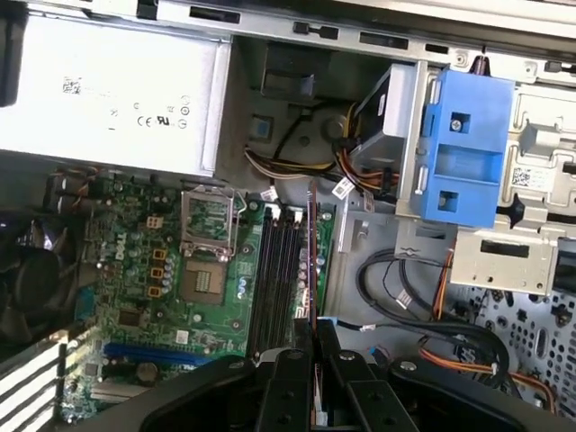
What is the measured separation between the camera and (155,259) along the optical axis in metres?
0.346

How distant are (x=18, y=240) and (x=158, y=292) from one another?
0.139 m

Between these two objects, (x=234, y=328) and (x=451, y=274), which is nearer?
(x=451, y=274)

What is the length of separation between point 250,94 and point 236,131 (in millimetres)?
88

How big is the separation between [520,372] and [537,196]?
0.155 metres

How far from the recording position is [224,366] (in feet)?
0.343

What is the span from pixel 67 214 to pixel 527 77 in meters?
0.319

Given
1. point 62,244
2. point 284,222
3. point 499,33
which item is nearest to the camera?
point 499,33

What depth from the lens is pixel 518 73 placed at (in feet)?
0.640

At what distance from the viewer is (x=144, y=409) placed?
82 millimetres

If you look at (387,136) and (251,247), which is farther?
(251,247)

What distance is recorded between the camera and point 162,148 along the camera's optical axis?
0.201 meters

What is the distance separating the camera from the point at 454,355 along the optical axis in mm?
368

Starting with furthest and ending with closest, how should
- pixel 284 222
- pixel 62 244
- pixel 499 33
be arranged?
1. pixel 284 222
2. pixel 62 244
3. pixel 499 33

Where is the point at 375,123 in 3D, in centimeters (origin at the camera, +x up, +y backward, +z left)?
(6.1, -22.5, -5.5)

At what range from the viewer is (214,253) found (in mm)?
343

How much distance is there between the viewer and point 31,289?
24.1 centimetres

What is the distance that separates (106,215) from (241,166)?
5.68 inches

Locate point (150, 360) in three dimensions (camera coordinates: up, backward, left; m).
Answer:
(-0.138, -0.348, 0.136)

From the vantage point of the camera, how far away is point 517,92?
0.662ft

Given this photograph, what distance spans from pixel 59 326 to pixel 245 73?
0.244 m

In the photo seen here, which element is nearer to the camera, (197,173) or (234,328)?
(197,173)

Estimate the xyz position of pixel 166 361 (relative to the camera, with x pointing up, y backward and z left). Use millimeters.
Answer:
(-139, -348, 121)
